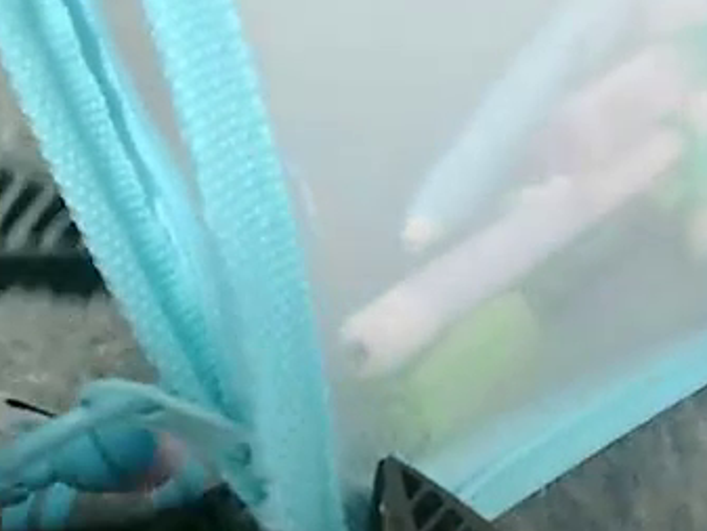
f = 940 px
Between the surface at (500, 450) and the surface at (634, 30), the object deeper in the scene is the surface at (634, 30).
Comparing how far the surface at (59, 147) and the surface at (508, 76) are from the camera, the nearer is the surface at (59, 147).
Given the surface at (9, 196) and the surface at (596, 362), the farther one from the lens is the surface at (596, 362).
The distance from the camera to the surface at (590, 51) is 25.7 centimetres.
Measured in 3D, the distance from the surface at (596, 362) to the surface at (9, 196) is 14.9 centimetres.
